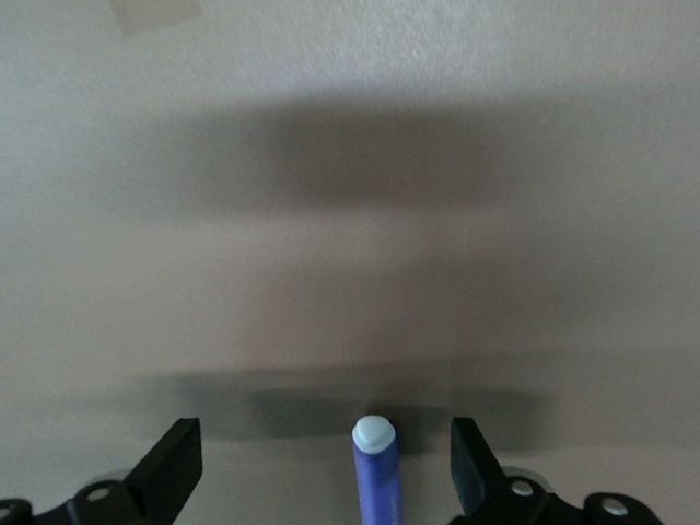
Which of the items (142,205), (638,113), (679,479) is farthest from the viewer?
(679,479)

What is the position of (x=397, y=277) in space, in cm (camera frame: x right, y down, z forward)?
(1.4, 0.3, 13.2)

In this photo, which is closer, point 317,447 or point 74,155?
point 74,155

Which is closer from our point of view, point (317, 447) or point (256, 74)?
point (256, 74)

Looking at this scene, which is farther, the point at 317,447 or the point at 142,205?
the point at 317,447

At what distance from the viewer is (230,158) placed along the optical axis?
122mm

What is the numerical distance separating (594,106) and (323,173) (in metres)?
0.074

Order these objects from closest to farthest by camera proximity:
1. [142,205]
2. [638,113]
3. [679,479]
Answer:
1. [638,113]
2. [142,205]
3. [679,479]

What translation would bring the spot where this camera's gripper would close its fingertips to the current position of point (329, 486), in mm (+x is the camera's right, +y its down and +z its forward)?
(1, 26, 5)

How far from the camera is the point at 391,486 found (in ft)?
0.499

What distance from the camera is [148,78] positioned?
0.115 meters

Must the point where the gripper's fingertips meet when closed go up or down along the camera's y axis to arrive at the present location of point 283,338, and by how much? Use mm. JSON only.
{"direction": "up", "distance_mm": 38}

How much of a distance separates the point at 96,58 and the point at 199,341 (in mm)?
90

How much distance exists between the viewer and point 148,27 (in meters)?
0.110

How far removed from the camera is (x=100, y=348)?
15.2cm

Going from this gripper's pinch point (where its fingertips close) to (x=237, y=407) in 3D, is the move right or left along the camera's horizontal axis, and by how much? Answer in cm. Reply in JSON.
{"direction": "left", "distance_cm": 3.3}

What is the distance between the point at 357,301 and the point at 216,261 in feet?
0.153

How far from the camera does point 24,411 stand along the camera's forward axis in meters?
0.167

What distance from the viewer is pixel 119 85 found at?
0.116m

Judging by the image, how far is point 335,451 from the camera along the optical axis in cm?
16.2

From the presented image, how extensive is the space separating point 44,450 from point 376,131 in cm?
18.5

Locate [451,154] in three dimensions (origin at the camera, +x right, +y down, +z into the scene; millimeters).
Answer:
(27, -31, 117)

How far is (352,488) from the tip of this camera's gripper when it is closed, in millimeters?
28

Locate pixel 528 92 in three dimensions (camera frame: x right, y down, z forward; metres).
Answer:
(0.045, -0.045, 0.109)

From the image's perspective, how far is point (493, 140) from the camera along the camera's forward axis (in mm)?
114

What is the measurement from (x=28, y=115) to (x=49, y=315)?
0.223 ft

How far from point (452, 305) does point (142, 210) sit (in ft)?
0.331
